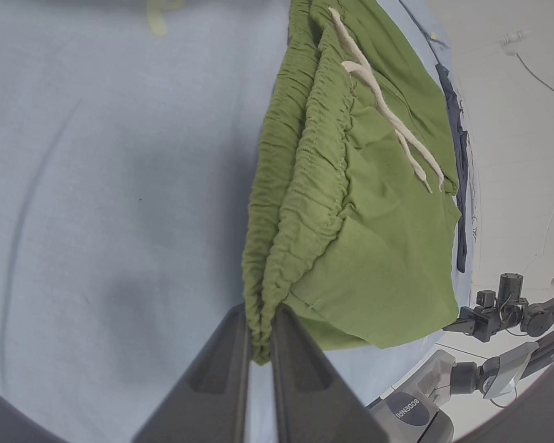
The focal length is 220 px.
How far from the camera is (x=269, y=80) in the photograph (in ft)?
0.37

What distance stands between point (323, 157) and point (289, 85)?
0.160ft

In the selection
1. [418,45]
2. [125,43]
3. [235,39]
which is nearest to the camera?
[125,43]

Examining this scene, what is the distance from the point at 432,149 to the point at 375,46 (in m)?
0.13

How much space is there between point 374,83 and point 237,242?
0.14m

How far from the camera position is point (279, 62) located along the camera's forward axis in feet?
0.39

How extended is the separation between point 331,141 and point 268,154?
0.03m

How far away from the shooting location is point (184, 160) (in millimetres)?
86

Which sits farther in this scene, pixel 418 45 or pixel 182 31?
pixel 418 45

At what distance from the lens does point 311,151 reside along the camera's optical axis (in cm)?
8.9

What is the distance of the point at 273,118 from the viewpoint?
0.10 metres

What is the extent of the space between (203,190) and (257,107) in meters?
0.06

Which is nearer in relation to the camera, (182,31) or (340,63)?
(182,31)

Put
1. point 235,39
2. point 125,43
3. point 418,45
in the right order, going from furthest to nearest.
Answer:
point 418,45, point 235,39, point 125,43

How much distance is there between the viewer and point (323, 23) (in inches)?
4.44

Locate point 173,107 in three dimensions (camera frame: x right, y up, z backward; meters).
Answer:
(-0.046, 0.051, -0.081)

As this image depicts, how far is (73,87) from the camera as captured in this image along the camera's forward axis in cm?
5.3

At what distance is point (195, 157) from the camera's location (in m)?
0.09

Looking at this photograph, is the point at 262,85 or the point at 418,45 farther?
the point at 418,45

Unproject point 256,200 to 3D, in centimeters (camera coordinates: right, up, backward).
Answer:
(-0.9, 0.9, -9.0)

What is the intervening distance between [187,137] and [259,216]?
0.159ft

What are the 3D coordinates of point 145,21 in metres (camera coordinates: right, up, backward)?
(-0.064, 0.097, -0.066)

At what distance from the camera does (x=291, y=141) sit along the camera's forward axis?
99 mm
